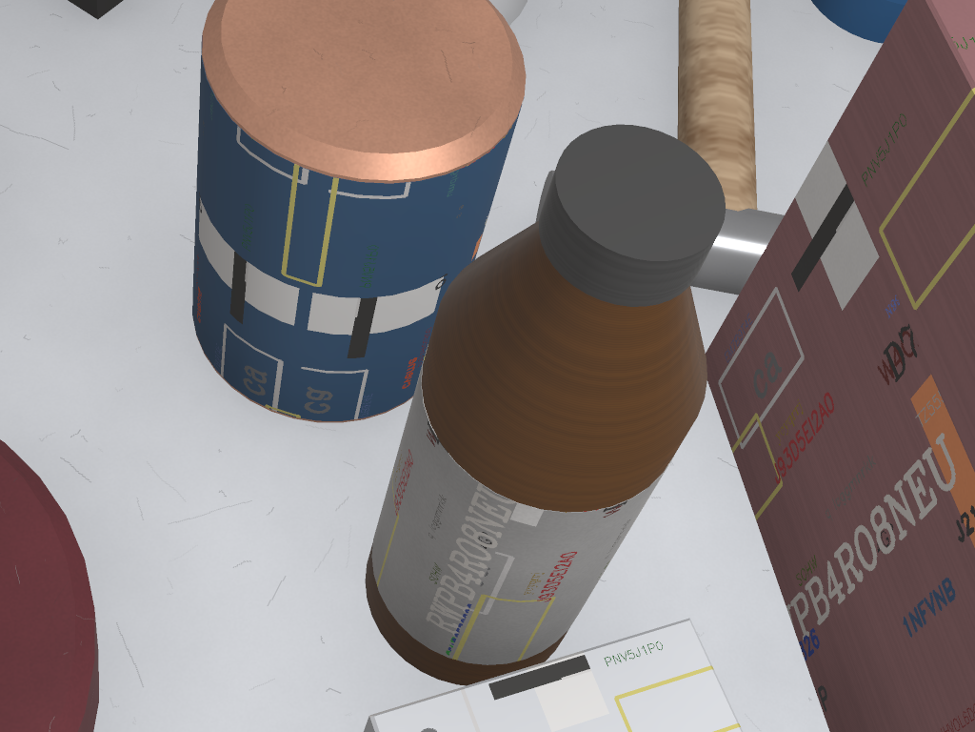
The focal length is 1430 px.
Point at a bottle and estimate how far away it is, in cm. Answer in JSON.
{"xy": [547, 410], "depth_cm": 26.1}
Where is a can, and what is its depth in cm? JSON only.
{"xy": [343, 190], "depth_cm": 30.8}
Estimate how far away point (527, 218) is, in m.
0.447
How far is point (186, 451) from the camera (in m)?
0.380
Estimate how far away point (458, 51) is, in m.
0.325
